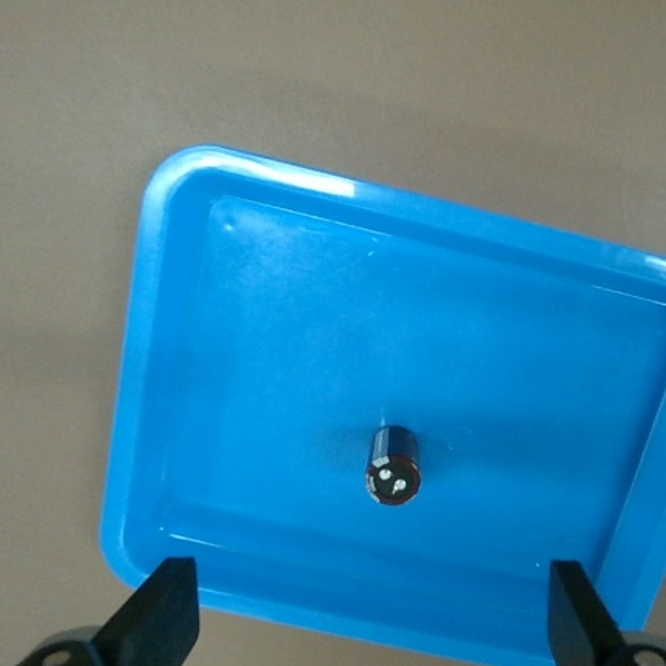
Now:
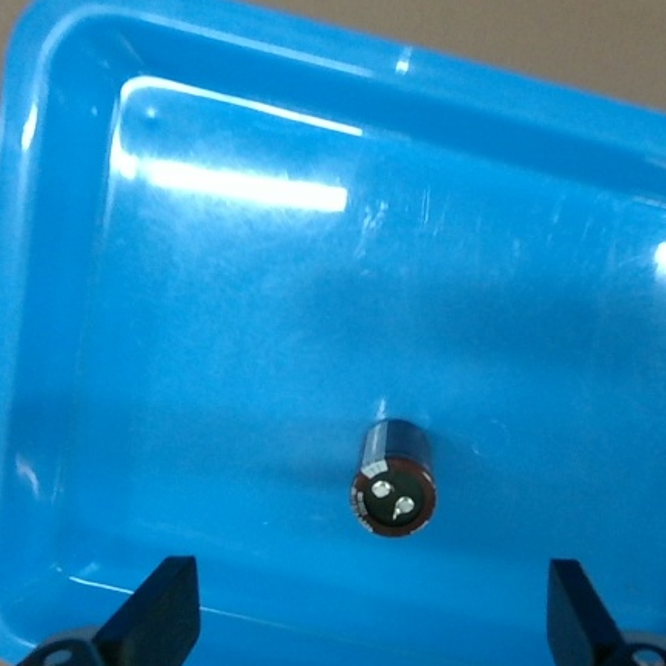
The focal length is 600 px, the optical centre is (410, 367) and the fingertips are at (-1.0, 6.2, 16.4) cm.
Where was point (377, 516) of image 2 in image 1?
[382, 492]
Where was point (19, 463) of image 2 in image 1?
[142, 455]
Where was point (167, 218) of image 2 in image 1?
[239, 290]
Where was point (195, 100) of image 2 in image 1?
[259, 211]
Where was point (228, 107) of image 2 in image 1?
[281, 215]
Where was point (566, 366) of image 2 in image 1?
[513, 390]
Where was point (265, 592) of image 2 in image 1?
[302, 543]
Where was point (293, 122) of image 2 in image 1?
[325, 226]
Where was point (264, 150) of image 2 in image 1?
[305, 245]
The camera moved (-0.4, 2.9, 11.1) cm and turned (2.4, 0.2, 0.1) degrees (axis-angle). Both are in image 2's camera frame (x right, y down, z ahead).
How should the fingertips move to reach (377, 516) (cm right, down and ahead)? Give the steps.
Same point in image 1: (382, 492)
Lens distortion: small
Corrected for the turn = (382, 492) rotated by (-2.4, -0.2, -0.1) degrees = (380, 519)
Parallax in x = 380 - 377 = 3 px, too small to triangulate
Depth ≈ 21.0 cm
Right of the camera = (x - centre x) · depth / focal length = (377 - 410) · 21.0 / 600 = -1.2 cm
Down from the camera = (y - centre y) · depth / focal length = (516 - 367) · 21.0 / 600 = 5.2 cm
From the fingertips = (right, down, depth) - fingertips = (-1.2, 5.2, 21.0) - (-1.0, 6.2, 16.4) = (-0.2, -1.0, 4.6) cm
Would closing now pinch that exact spot? no
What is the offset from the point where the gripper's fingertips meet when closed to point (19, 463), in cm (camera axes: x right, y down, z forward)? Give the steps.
Same point in image 1: (142, 455)
Lens distortion: small
Corrected for the turn = (142, 455) rotated by (-2.4, -0.2, -0.1) degrees = (138, 481)
Parallax in x = 138 - 19 = 119 px
Pixels from centre = 138 - 410 = -272 px
Depth = (focal length · move right - pixels from centre · move ahead) / parallax = (600 · (-0.4) - (-272) · 11.1) / 119 = (-240 - (-3019.2)) / 119 = 2779.2 / 119 = 23.4 cm
Right of the camera ≈ -15.5 cm
Down from the camera ≈ 3.8 cm
From the fingertips = (right, down, depth) - fingertips = (-15.5, 3.8, 23.4) - (-1.0, 6.2, 16.4) = (-14.5, -2.4, 7.0) cm
Would closing now pinch that exact spot? no
